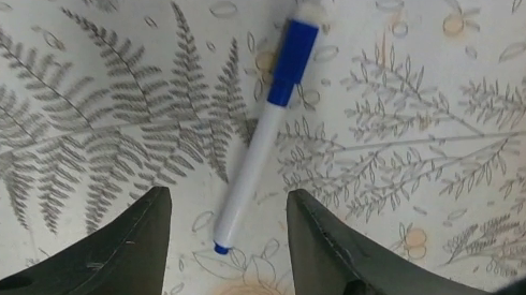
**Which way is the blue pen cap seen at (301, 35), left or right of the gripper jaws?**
Right

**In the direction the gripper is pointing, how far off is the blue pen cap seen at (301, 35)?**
About 7 centimeters

